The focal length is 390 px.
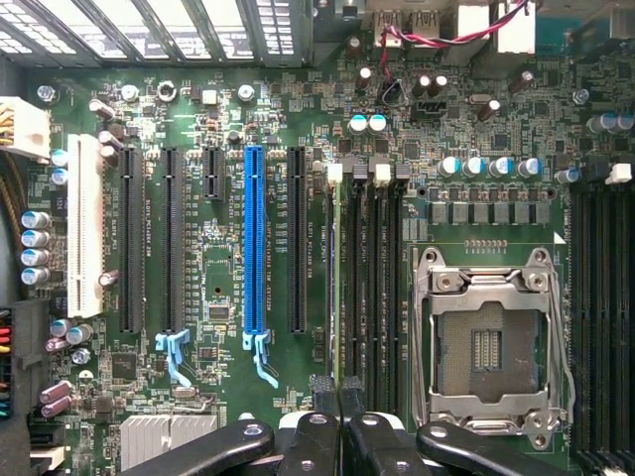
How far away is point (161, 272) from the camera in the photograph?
0.196m

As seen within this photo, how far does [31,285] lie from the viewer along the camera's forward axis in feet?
0.612

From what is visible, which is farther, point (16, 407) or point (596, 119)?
point (596, 119)

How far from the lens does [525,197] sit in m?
0.198

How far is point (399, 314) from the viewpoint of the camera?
7.67 inches

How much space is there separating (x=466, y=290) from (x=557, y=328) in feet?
0.170

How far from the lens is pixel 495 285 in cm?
19.1

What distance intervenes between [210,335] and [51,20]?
152mm

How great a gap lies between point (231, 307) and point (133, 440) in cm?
7.8

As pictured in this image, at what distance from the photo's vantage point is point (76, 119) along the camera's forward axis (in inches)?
7.67

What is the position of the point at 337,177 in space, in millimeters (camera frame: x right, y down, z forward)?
(10, -30, 178)

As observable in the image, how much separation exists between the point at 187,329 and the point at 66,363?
64 mm

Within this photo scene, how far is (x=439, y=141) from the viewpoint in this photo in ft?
0.649

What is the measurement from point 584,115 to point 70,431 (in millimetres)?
308

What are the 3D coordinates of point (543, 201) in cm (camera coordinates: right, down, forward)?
(11.4, -2.0, 19.5)

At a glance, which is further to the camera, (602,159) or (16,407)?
(602,159)

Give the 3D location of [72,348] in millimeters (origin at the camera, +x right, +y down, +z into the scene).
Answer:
(-122, 53, 194)

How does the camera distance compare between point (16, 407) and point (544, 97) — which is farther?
point (544, 97)

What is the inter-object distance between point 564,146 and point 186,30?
0.191 m

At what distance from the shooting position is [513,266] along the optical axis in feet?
0.650

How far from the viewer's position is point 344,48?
197mm
